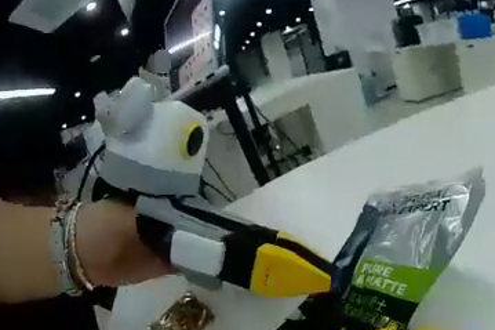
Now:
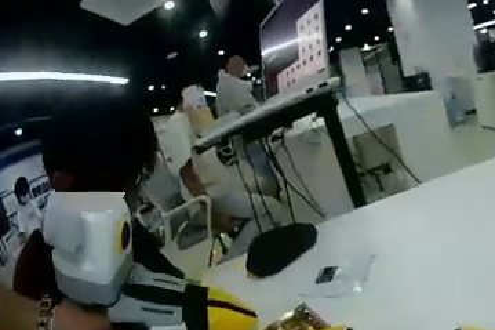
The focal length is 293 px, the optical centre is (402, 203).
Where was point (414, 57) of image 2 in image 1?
[334, 36]
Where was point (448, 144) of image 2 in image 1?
[365, 119]
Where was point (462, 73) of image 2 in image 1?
[382, 49]
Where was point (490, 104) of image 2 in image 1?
[410, 77]
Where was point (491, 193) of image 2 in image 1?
[369, 163]
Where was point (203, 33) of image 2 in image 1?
[125, 32]
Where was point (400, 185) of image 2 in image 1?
hidden
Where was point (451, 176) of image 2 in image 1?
[336, 150]
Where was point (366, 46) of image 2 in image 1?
[287, 28]
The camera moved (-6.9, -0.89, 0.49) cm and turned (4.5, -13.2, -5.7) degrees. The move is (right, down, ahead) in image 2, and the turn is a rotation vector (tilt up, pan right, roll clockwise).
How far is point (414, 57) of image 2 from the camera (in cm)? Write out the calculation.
In image 1: (334, 36)
Lens distortion: too large to triangulate
Depth ~ 453.0 cm
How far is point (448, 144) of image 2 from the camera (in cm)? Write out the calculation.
In image 1: (365, 119)
Lens distortion: small
Corrected for the turn = (365, 119) rotated by (-4.5, 13.2, 5.7) degrees = (440, 144)
Shift in x = 440 - 448 = -8 px, too small to triangulate
Depth ~ 208.8 cm
